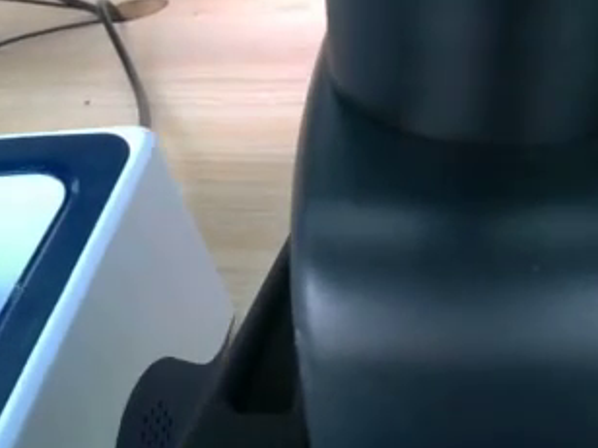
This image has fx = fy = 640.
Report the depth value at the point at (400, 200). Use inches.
2.2 inches
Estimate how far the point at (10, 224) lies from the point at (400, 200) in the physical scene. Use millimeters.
114 millimeters
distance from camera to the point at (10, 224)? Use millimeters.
146 millimeters
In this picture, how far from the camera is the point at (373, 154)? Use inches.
2.3 inches
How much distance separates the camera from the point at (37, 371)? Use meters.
0.111 meters
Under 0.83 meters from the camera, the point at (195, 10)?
yes
